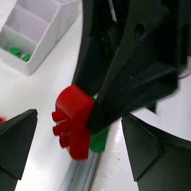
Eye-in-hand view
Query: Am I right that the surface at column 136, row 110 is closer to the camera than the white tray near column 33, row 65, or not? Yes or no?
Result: yes
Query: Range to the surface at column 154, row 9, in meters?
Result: 0.086
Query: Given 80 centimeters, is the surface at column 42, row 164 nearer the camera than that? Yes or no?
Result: yes
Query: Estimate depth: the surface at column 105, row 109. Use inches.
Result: 4.6
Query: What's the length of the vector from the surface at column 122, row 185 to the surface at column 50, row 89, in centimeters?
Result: 30.4
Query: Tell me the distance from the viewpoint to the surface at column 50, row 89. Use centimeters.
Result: 41.9
